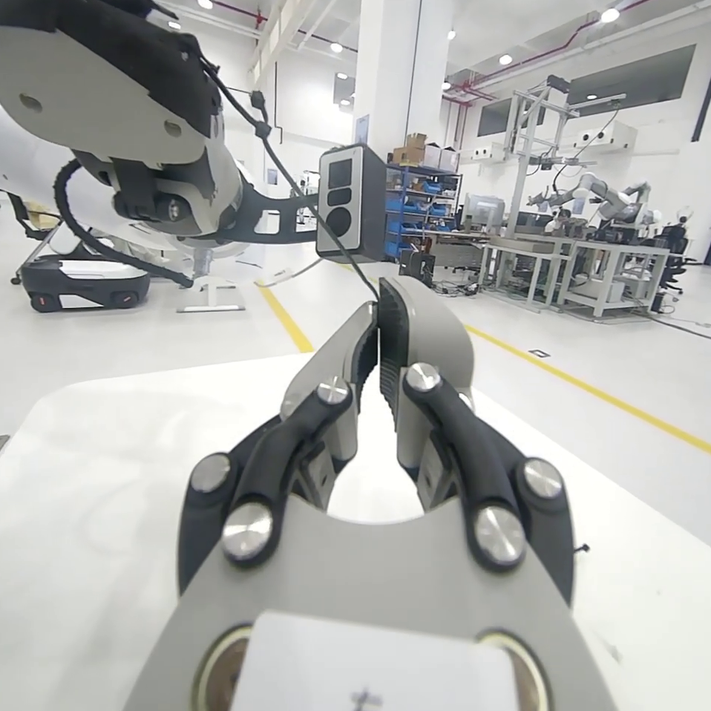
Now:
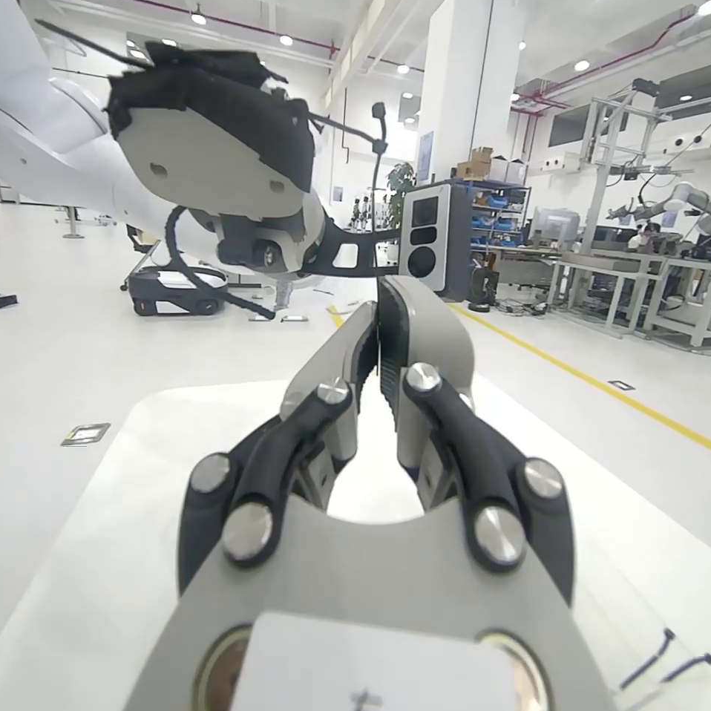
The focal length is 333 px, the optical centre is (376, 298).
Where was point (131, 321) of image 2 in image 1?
[28, 318]
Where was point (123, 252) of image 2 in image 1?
[12, 240]
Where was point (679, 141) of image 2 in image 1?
[586, 136]
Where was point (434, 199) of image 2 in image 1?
[348, 161]
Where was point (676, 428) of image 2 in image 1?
[581, 386]
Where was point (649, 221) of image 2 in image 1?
[562, 208]
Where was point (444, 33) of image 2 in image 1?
[377, 14]
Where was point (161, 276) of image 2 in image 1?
[64, 266]
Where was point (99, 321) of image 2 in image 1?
out of view
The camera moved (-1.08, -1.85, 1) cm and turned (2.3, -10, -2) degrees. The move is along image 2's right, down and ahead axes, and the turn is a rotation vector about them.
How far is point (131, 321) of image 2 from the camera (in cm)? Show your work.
Match in image 1: (28, 318)
Lens distortion: small
Without the rotation = (28, 318) rotated by (-2.3, 10, 2) degrees = (131, 318)
Parallax in y = 318 - 321 = -3 px, too small to triangulate
Estimated depth ~ 243.0 cm
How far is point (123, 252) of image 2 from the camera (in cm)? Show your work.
Match in image 1: (12, 240)
Lens distortion: small
Without the rotation = (12, 240) rotated by (-2.3, 10, 2) degrees = (123, 251)
Parallax in y = 251 - 252 = -1 px, too small to triangulate
Estimated depth ~ 438.6 cm
